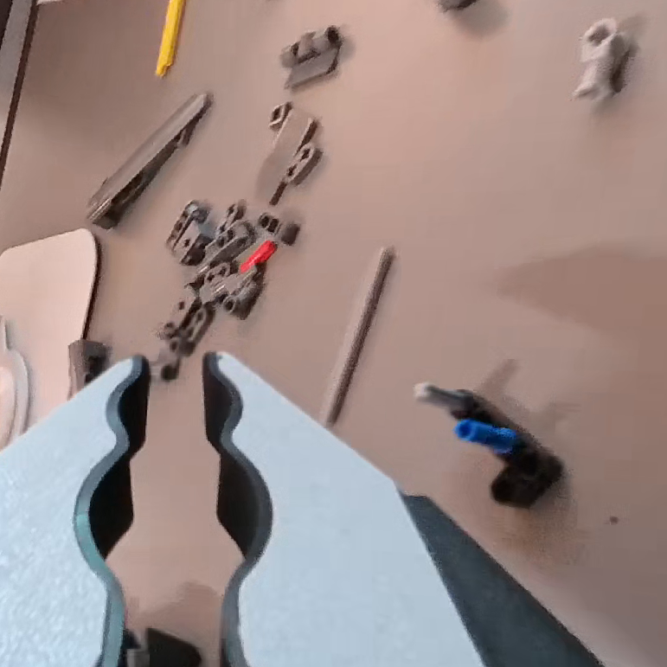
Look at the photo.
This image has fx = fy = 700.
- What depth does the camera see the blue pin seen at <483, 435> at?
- about 16.6 cm
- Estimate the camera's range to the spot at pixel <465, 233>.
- about 21.2 cm
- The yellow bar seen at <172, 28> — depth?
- about 35.7 cm
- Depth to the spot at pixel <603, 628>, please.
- about 15.7 cm
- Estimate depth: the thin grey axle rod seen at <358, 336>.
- about 22.1 cm
